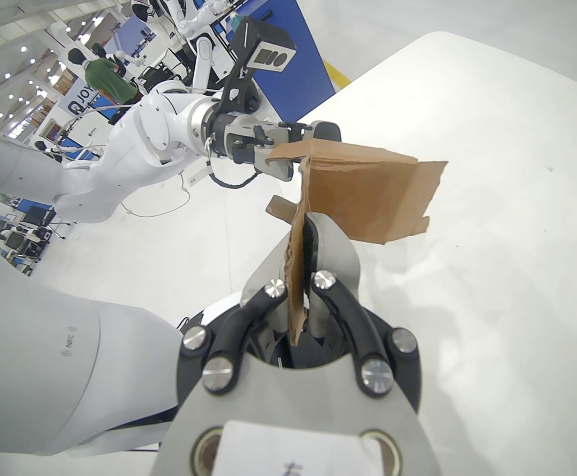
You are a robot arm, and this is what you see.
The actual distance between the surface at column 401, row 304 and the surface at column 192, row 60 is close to 294.5 centimetres.
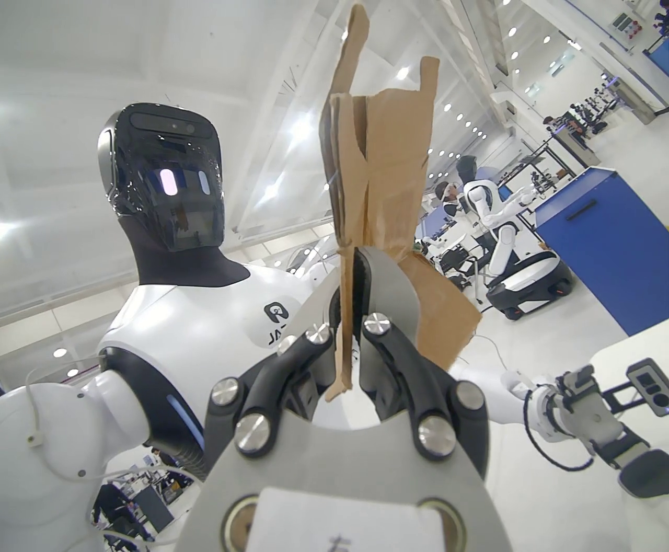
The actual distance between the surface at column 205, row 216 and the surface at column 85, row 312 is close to 545.0 centimetres.
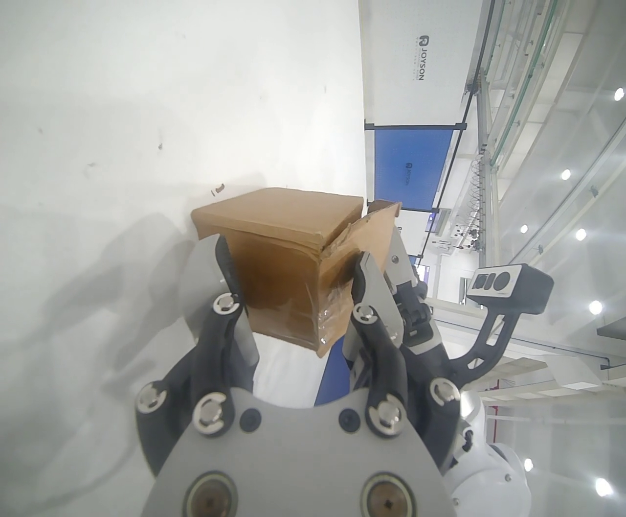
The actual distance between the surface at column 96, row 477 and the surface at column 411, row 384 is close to 15.7 centimetres.
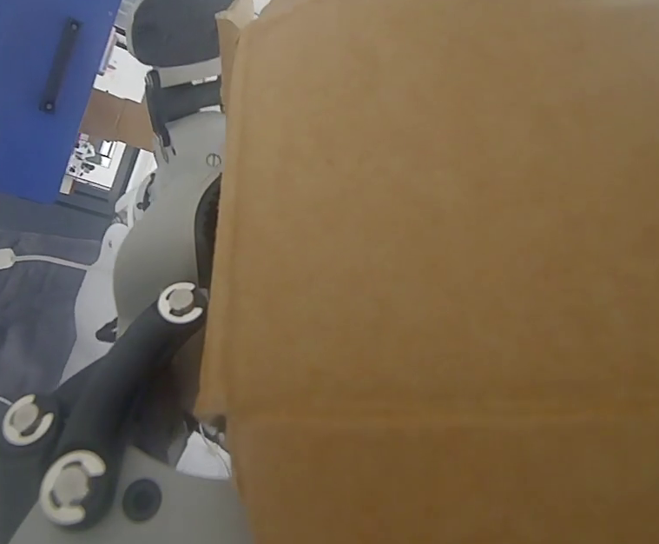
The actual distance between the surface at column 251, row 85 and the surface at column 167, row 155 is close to 16.2 centimetres.
